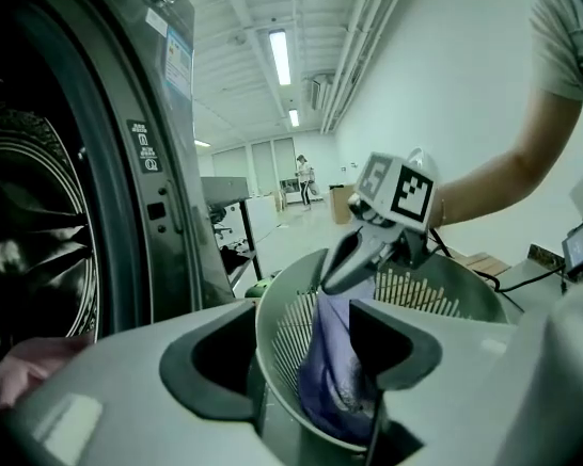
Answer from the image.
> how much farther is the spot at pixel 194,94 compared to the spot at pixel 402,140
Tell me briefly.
It's 71.1 cm farther away.
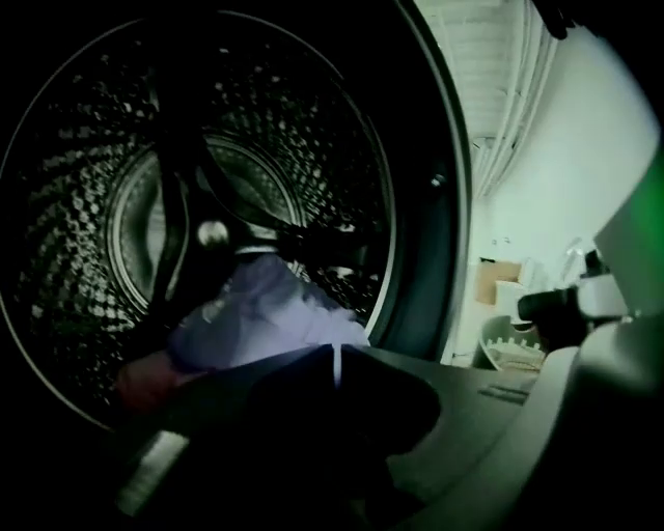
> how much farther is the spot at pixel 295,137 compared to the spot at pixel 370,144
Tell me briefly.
It's 12.8 cm farther away.
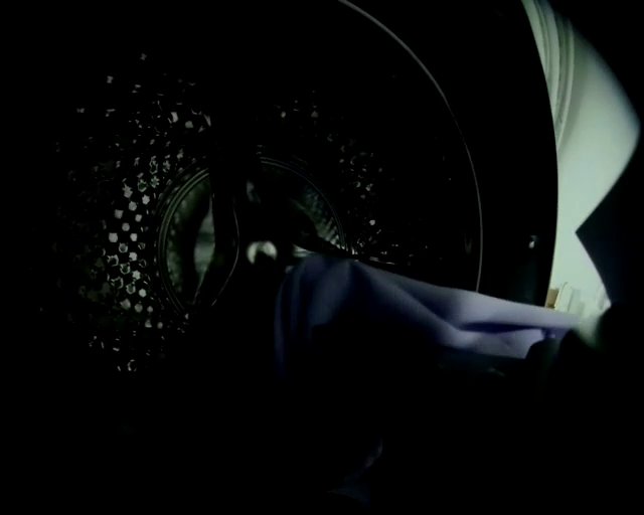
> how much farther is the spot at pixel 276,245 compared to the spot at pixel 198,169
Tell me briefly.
It's 15.4 cm farther away.
